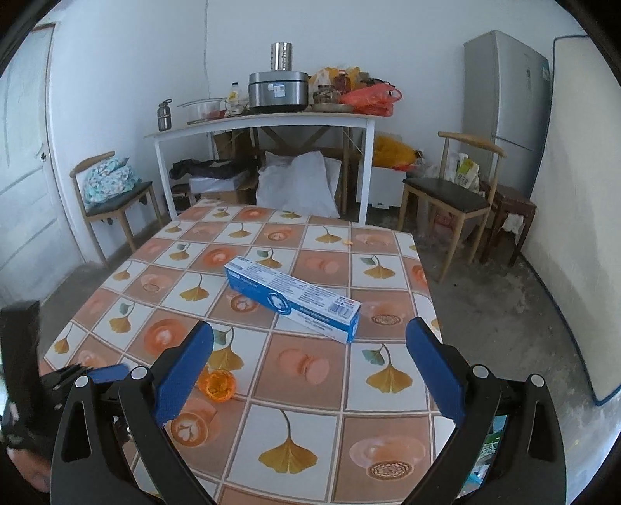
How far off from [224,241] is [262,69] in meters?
2.171

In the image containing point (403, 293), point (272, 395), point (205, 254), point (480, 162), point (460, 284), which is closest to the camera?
point (272, 395)

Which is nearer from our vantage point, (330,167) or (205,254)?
(205,254)

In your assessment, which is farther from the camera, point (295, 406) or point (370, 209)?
point (370, 209)

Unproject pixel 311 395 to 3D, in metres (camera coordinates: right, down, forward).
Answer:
(0.004, 0.145, 0.220)

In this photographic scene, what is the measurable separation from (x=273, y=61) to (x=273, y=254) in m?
0.940

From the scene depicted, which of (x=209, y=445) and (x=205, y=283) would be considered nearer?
(x=209, y=445)

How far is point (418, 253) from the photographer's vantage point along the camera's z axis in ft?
4.184

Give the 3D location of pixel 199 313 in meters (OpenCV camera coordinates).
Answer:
(-0.158, 0.083, 0.317)

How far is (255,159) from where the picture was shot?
140.7 cm

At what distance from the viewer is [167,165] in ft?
5.525

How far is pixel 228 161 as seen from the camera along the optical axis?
135.1 cm

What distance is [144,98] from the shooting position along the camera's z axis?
1236 mm

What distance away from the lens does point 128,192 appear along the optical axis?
1.093 meters

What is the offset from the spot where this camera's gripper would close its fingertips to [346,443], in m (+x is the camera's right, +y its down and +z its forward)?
(0.036, 0.139, 0.044)

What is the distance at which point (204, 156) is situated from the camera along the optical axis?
1.993 m

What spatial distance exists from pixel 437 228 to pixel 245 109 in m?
1.462

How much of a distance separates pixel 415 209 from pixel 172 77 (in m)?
2.379

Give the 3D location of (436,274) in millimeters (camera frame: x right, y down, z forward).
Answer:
(671, 93, 1118)

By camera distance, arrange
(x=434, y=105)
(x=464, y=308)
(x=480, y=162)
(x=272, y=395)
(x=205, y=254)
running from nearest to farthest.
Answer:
(x=272, y=395) < (x=205, y=254) < (x=464, y=308) < (x=480, y=162) < (x=434, y=105)

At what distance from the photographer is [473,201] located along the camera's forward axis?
0.937 m

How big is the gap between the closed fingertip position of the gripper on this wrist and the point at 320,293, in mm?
159

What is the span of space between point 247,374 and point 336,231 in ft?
1.161

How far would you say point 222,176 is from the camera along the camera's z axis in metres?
1.201

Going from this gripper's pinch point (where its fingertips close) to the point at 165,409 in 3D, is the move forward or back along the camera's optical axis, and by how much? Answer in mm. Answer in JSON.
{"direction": "back", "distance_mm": 71}

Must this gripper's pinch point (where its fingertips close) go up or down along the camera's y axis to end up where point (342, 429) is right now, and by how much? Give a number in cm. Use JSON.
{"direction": "down", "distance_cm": 13.1}

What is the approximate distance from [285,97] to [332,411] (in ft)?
3.457
